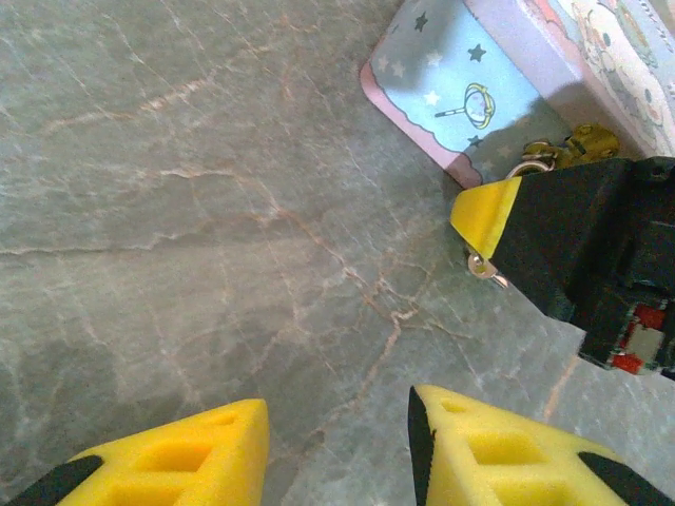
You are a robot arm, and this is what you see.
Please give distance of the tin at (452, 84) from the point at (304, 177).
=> approx 7.3 cm
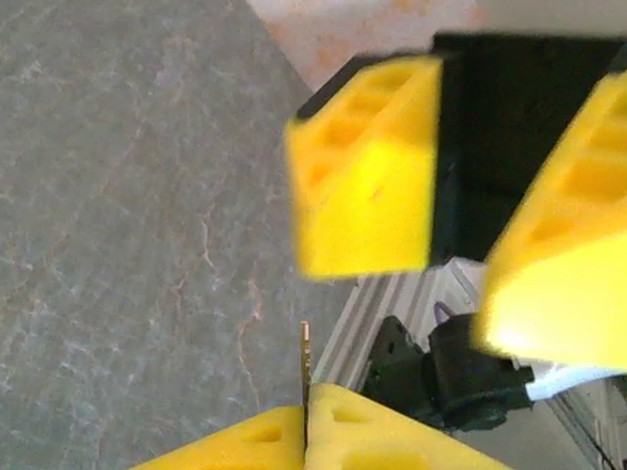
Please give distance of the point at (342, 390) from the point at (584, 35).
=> approx 12.0 cm
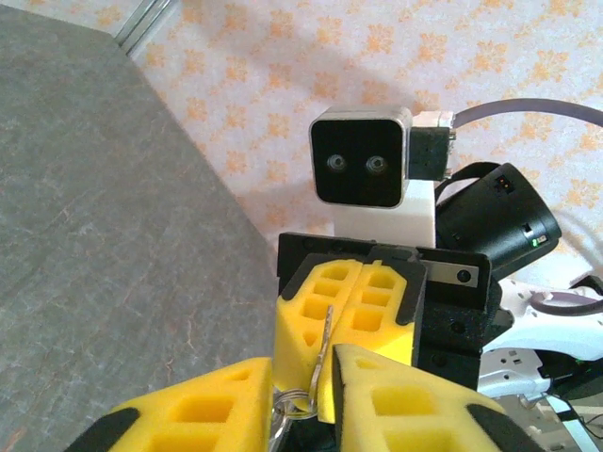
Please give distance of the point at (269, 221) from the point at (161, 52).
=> approx 42.9 cm
